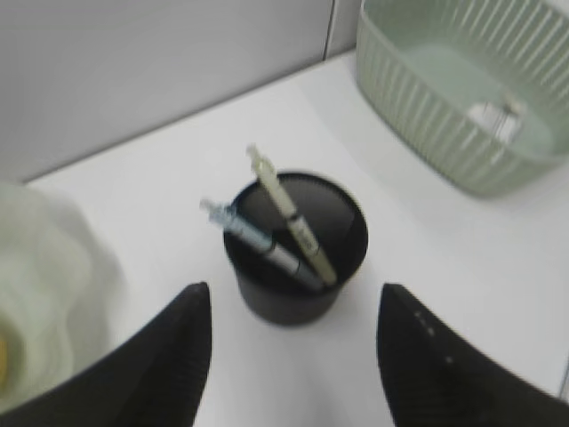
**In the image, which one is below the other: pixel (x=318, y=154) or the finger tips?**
the finger tips

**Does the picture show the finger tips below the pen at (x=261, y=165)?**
yes

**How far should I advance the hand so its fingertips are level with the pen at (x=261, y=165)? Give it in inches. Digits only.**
5.1

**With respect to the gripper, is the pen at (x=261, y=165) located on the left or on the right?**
left

